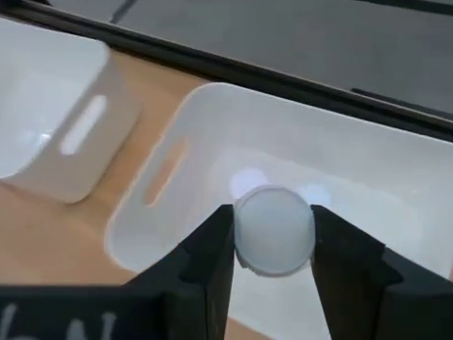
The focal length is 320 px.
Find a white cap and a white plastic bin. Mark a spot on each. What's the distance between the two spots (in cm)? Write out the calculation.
White cap: pixel (274, 223), depth ≈ 9.5 cm
White plastic bin: pixel (34, 110), depth ≈ 35.5 cm
Difference across the image ≈ 26.1 cm
Depth difference = 35.5 − 9.5 = 26.0 cm
Straight-line distance = √(difference across the image² + depth difference²) = √(26.1² + 26.0²) = 36.8 cm
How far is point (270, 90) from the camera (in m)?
0.307
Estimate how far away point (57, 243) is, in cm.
28.1
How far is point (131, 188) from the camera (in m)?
0.205
